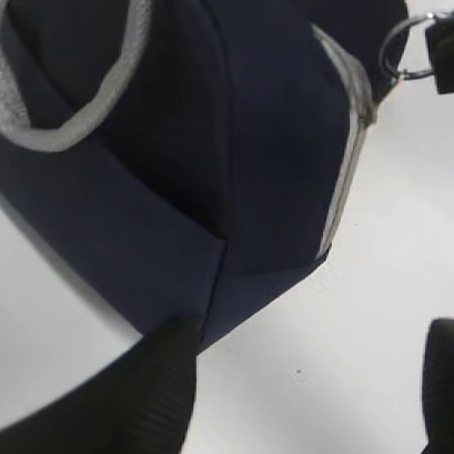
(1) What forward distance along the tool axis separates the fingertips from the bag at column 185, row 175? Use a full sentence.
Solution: The axial distance from the jaws to the bag at column 185, row 175 is 12.5 cm.
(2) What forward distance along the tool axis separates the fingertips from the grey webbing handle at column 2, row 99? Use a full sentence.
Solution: The axial distance from the jaws to the grey webbing handle at column 2, row 99 is 18.1 cm.
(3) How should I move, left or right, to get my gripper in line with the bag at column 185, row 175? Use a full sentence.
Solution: To bring the tool in line with the bag at column 185, row 175, nudge it left.
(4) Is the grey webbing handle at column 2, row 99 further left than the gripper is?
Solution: Yep.
